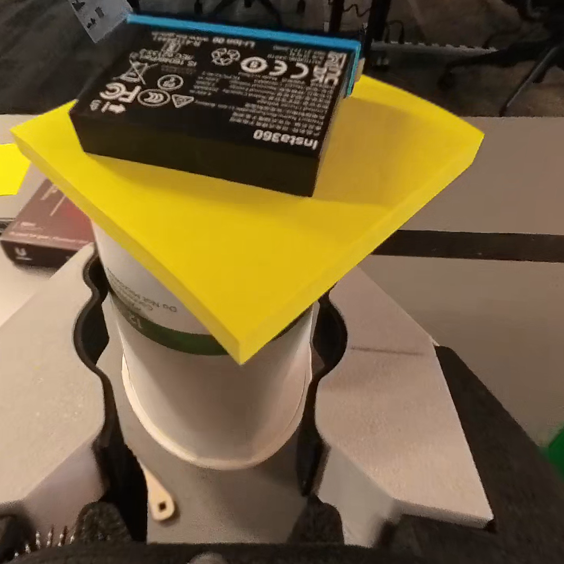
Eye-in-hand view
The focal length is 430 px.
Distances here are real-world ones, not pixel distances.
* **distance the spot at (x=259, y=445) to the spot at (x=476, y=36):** 2.793 meters
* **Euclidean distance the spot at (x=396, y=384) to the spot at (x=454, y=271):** 0.208 meters
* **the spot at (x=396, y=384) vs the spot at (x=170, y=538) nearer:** the spot at (x=396, y=384)
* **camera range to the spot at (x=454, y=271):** 0.277 meters
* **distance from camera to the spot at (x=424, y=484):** 0.068 meters
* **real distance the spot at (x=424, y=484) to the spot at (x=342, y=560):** 0.021 meters
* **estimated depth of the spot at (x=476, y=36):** 2.420 meters
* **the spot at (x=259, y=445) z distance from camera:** 0.160 meters
